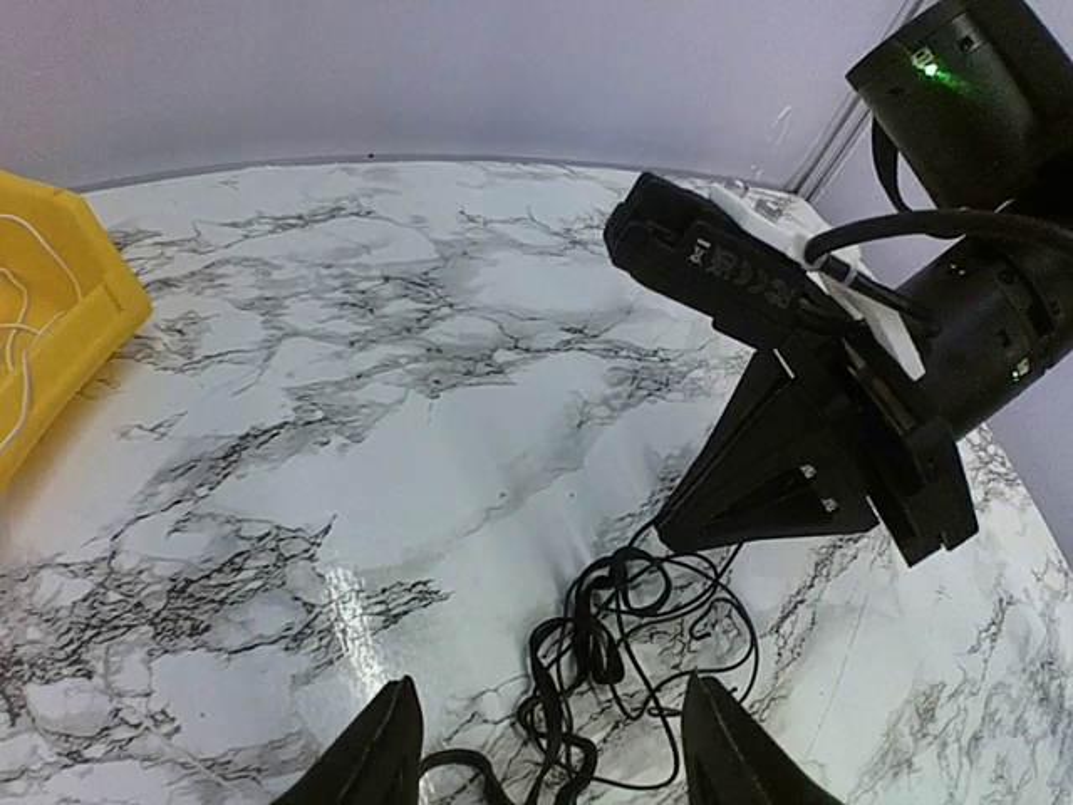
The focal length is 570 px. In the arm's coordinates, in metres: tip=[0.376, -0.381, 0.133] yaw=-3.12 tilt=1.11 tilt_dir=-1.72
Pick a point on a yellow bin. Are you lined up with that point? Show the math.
Yellow bin: pixel (76, 327)
Where the gripper would land if lowered vertically: (449, 744)
Gap right in the picture ≈ -0.189 m
Gap up in the picture ≈ 0.129 m
Picture right, in the arm's axes = (cos(yaw), sin(yaw)) = (cos(-3.12), sin(-3.12)) = (-1.000, -0.022)
Picture up, in the arm's axes = (-sin(yaw), cos(yaw)) = (0.022, -1.000)
Move = gap right · picture right + gap up · picture up = -0.189 · (-1.000, -0.022) + 0.129 · (0.022, -1.000) = (0.192, -0.125) m
Target = tip + move = (0.376, -0.381) + (0.192, -0.125) = (0.568, -0.506) m
Distance to move = √(0.192² + (-0.125)²) = 0.229 m
Lined up (within 0.02 m)? 0.229 ≥ 0.02, so no
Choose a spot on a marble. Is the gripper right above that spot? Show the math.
Marble: pixel (396, 401)
Where the gripper would land if lowered vertically: (449, 744)
Gap right in the picture ≈ -0.037 m
Gap up in the picture ≈ 0.154 m
Picture right, in the arm's axes = (cos(yaw), sin(yaw)) = (cos(-3.12), sin(-3.12)) = (-1.000, -0.022)
Picture up, in the arm's axes = (-sin(yaw), cos(yaw)) = (0.022, -1.000)
Move = gap right · picture right + gap up · picture up = -0.037 · (-1.000, -0.022) + 0.154 · (0.022, -1.000) = (0.040, -0.153) m
Target = tip + move = (0.376, -0.381) + (0.040, -0.153) = (0.416, -0.534) m
Distance to move = √(0.040² + (-0.153)²) = 0.158 m
Lined up (within 0.02 m)? 0.158 ≥ 0.02, so no
